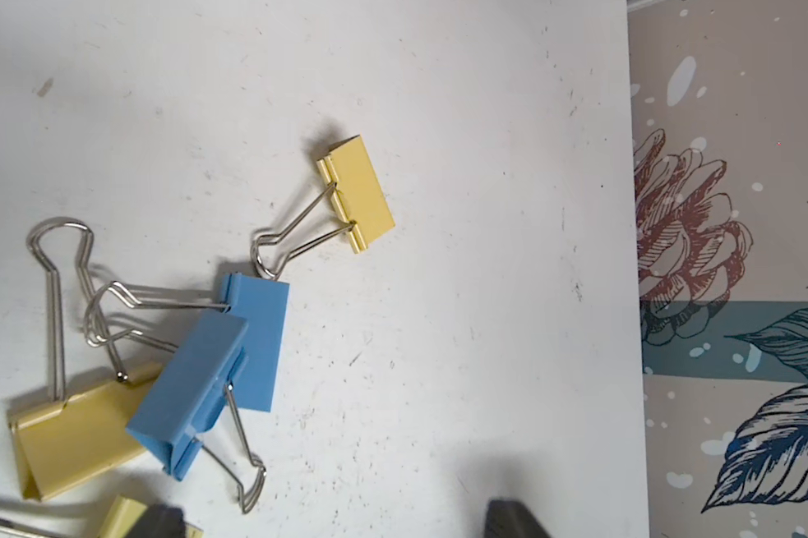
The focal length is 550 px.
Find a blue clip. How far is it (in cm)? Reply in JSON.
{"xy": [256, 297], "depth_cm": 23.5}
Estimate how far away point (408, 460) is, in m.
0.319
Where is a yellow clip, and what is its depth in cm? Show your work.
Location: (360, 205)
Edges: (336, 145), (374, 239)
Span in pixels = sqrt((374 - 336)^2 + (239 - 145)^2) = 101 px
Physical span: about 5.1 cm
Depth = focal length * physical span / span in pixels = 550 * 5.1 / 101 = 27.8 cm
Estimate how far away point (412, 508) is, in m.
0.317
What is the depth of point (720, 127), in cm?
71.2
